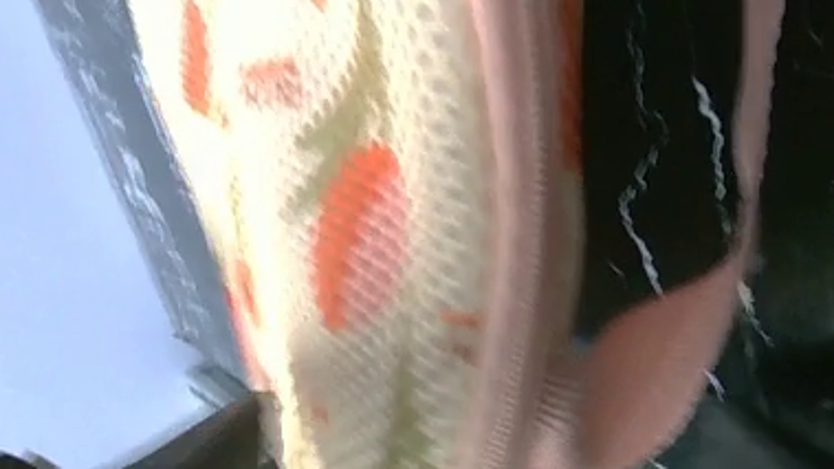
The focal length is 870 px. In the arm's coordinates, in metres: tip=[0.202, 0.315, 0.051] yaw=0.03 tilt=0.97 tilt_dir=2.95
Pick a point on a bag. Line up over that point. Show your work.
Bag: at (346, 58)
Going straight down, the gripper lands at: (484, 416)
Gap right in the picture ~ -0.004 m
Gap up in the picture ~ 0.067 m
Picture right, in the arm's axes = (cos(yaw), sin(yaw)) = (cos(0.03), sin(0.03)) = (1.000, 0.030)
Picture up, in the arm's axes = (-sin(yaw), cos(yaw)) = (-0.030, 1.000)
Move = gap right * picture right + gap up * picture up = -0.004 * (1.000, 0.030) + 0.067 * (-0.030, 1.000) = (-0.006, 0.067) m
Goal = tip + move = (0.202, 0.315) + (-0.006, 0.067) = (0.196, 0.382) m
Length of the move = sqrt((-0.006)**2 + 0.067**2) = 0.067 m
Lined up before moving (within 0.02 m)? 0.067 >= 0.02, so no
